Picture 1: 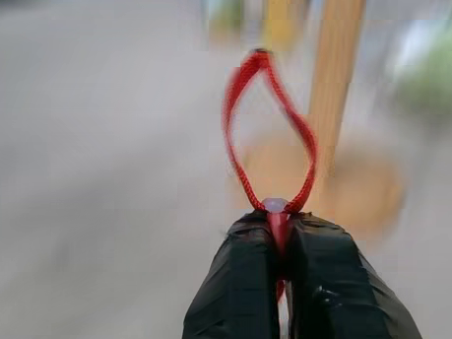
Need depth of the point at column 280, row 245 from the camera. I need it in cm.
8.7 cm

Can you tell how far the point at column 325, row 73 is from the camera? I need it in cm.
23.0 cm

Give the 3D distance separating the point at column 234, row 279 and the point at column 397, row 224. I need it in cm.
22.7 cm

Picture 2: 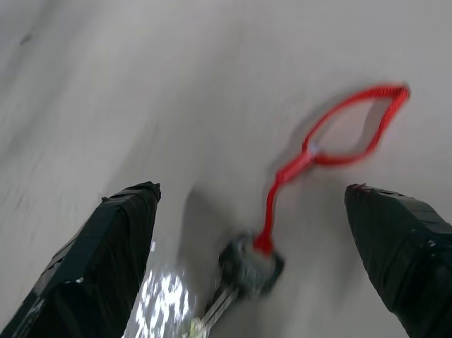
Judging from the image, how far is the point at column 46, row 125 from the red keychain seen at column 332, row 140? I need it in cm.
15.4 cm

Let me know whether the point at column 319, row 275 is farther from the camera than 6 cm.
Yes

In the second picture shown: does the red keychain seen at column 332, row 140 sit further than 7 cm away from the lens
Yes

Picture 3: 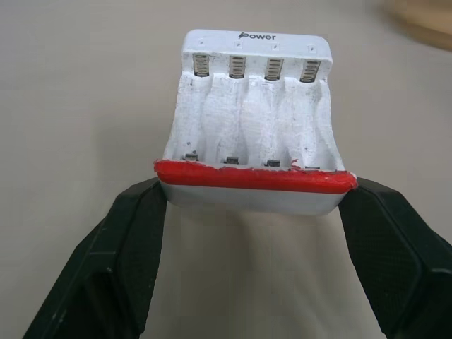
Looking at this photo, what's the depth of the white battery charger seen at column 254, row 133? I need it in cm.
10.1 cm

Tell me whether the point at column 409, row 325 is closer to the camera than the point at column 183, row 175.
Yes

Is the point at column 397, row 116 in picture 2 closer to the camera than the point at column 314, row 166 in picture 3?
No

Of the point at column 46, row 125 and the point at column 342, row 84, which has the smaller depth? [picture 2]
The point at column 342, row 84

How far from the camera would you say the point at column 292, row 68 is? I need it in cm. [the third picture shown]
10.9 cm

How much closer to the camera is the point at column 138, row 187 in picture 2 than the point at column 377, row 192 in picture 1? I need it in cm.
17.9 cm

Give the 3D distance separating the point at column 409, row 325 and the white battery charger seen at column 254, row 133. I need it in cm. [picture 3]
6.9 cm

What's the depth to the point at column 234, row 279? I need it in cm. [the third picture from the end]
6.5 cm

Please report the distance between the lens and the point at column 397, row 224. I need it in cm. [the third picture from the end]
26.0 cm

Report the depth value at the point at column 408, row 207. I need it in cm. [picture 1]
27.4 cm

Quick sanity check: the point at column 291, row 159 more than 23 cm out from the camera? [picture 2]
No

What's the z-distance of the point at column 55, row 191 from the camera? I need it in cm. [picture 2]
13.9 cm

